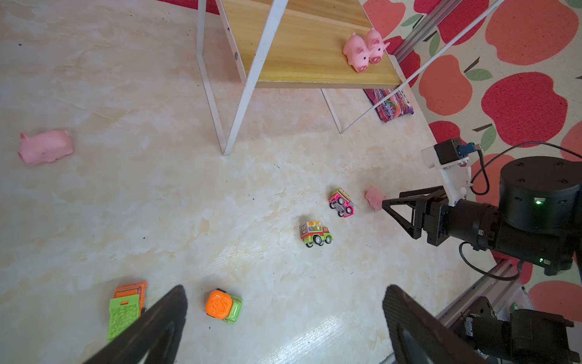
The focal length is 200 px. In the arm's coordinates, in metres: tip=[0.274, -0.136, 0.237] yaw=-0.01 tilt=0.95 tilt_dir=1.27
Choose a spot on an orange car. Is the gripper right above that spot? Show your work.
Orange car: at (136, 288)
Going straight down, the gripper lands at: (223, 283)
Error right in the picture ≈ -0.098 m
Error up in the picture ≈ -0.004 m
Picture right, in the arm's axes = (cos(yaw), sin(yaw)) = (cos(-0.01), sin(-0.01)) = (1.000, -0.010)
Picture up, in the arm's axes = (-sin(yaw), cos(yaw)) = (0.010, 1.000)
Move = error right * picture right + error up * picture up = -0.098 * (1.000, -0.010) + (-0.004) * (0.010, 1.000) = (-0.098, -0.003) m
Target = tip + move = (0.274, -0.136) + (-0.098, -0.003) = (0.176, -0.139) m
Length of the move = sqrt((-0.098)^2 + (-0.003)^2) = 0.098 m
Lined up (within 0.02 m)? 0.098 >= 0.02, so no
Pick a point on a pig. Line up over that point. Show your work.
Pig: at (356, 51)
Going straight down, the gripper lands at: (223, 283)
Error right in the picture ≈ 0.128 m
Error up in the picture ≈ 0.282 m
Picture right, in the arm's axes = (cos(yaw), sin(yaw)) = (cos(-0.01), sin(-0.01)) = (1.000, -0.010)
Picture up, in the arm's axes = (-sin(yaw), cos(yaw)) = (0.010, 1.000)
Move = error right * picture right + error up * picture up = 0.128 * (1.000, -0.010) + 0.282 * (0.010, 1.000) = (0.131, 0.281) m
Target = tip + move = (0.274, -0.136) + (0.131, 0.281) = (0.405, 0.145) m
Length of the move = sqrt(0.131^2 + 0.281^2) = 0.310 m
Lined up before the move (within 0.02 m)? 0.310 >= 0.02, so no
